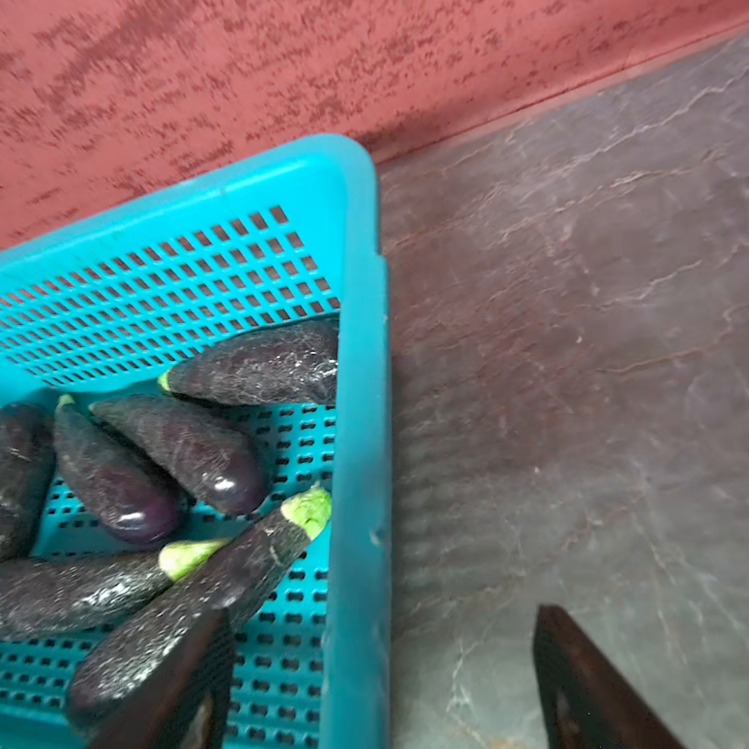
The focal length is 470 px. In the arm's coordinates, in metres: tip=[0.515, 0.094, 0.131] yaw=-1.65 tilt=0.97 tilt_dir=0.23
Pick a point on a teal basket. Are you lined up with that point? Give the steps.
Teal basket: at (245, 249)
Spot straight below the gripper: (499, 626)
Gap right in the picture ≈ -0.089 m
Gap up in the picture ≈ 0.148 m
Picture right, in the arm's axes = (cos(yaw), sin(yaw)) = (cos(-1.65), sin(-1.65)) = (-0.079, -0.997)
Picture up, in the arm's axes = (-sin(yaw), cos(yaw)) = (0.997, -0.079)
Move = gap right × picture right + gap up × picture up = -0.089 × (-0.079, -0.997) + 0.148 × (0.997, -0.079) = (0.155, 0.077) m
Goal = tip + move = (0.515, 0.094) + (0.155, 0.077) = (0.670, 0.171) m
Distance to move = √(0.155² + 0.077²) = 0.173 m
Lined up (within 0.02 m)? 0.173 ≥ 0.02, so no
